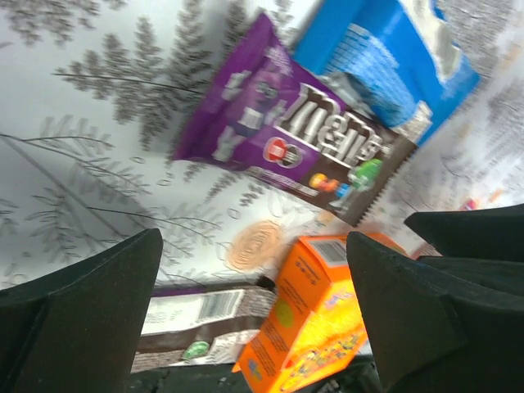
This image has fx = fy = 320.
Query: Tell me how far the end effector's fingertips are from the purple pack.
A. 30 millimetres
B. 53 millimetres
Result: B
